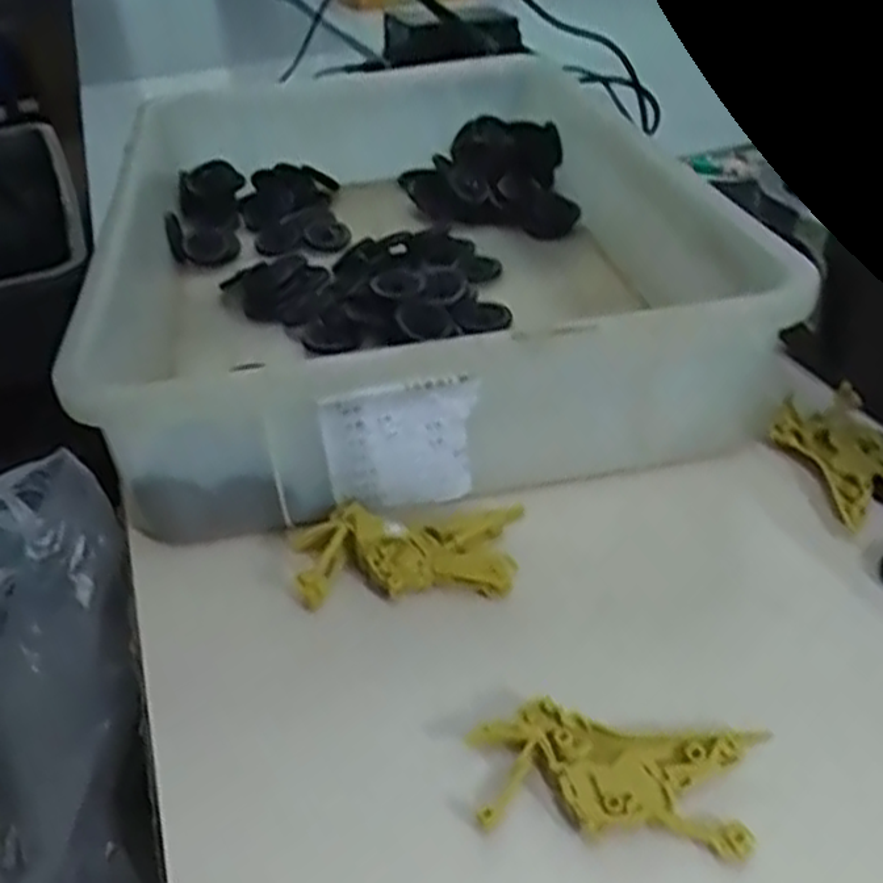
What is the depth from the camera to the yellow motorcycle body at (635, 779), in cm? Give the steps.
Opposite edges: (474, 728), (740, 760)
Real size across the view ≈ 9.6 cm
Apparent size = √((740 − 474)² + (760 − 728)²) = 268 px
Focal length ≈ 920 px
Depth = focal length × real size ÷ apparent size = 920 × 9.6 ÷ 268 = 33.0 cm
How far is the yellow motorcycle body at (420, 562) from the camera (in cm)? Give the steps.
Opposite edges: (290, 533), (522, 515)
Real size across the view ≈ 10.7 cm
Apparent size = √((522 − 290)² + (533 − 515)²) = 233 px
Depth = focal length × real size ÷ apparent size = 920 × 10.7 ÷ 233 = 42.2 cm
